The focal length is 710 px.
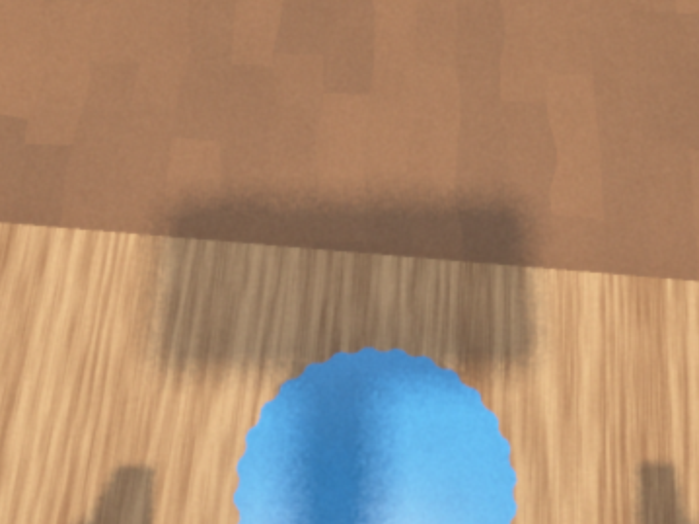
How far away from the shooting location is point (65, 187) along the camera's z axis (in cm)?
14.9

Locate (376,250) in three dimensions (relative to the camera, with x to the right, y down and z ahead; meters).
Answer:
(0.006, -0.002, 0.145)

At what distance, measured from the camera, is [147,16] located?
0.526 feet

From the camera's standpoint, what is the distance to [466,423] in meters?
0.112

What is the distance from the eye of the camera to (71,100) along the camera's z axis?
155 millimetres

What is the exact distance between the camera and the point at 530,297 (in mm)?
140

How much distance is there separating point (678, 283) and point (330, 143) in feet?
0.256

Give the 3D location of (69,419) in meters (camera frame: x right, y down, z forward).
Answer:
(-0.052, 0.029, 0.133)

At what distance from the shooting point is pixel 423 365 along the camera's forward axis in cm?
11.5

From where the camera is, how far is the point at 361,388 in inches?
4.48

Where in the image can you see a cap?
[374, 493]

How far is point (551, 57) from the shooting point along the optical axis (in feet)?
0.519
